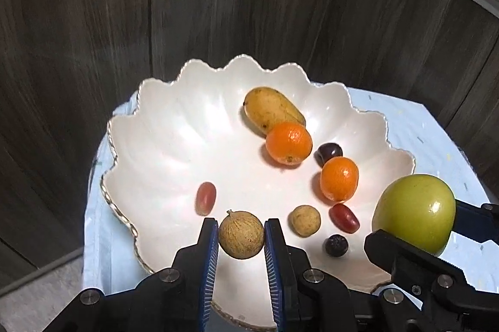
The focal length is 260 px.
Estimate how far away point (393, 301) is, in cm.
6.1
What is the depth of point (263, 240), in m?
0.114
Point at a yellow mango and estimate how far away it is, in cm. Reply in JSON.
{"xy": [272, 110], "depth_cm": 28.0}
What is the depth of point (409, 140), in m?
0.360
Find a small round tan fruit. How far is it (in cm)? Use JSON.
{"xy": [241, 235], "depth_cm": 10.8}
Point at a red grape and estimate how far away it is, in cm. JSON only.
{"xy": [205, 197], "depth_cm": 22.1}
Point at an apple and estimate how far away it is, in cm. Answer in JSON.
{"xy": [414, 213], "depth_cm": 10.1}
